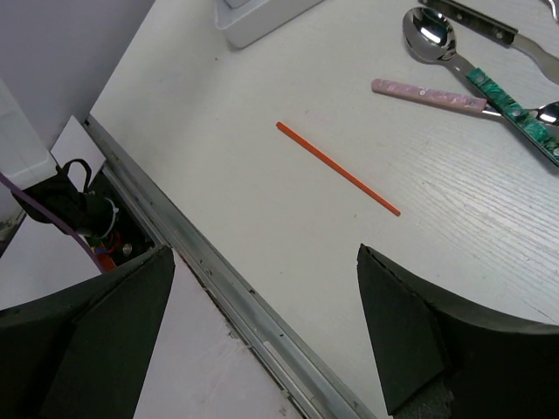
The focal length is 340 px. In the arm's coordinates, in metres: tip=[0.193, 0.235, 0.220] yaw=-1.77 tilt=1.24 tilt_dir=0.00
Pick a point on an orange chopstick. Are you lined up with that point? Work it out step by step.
Orange chopstick: at (338, 168)
Spot straight below the gripper: (383, 289)
Gap right in the image ≈ -0.035 m
Gap up in the image ≈ 0.128 m
Image right, in the arm's axes = (cos(yaw), sin(yaw)) = (cos(-1.77), sin(-1.77)) = (-0.198, -0.980)
Image up, in the arm's axes = (-sin(yaw), cos(yaw)) = (0.980, -0.198)
Move = gap right × image right + gap up × image up = -0.035 × (-0.198, -0.980) + 0.128 × (0.980, -0.198) = (0.132, 0.009) m
New position = tip + move = (0.193, 0.235) + (0.132, 0.009) = (0.325, 0.244) m
Length of the move = √(0.132² + 0.009²) = 0.132 m
Lined up (within 0.02 m)? 0.132 ≥ 0.02, so no
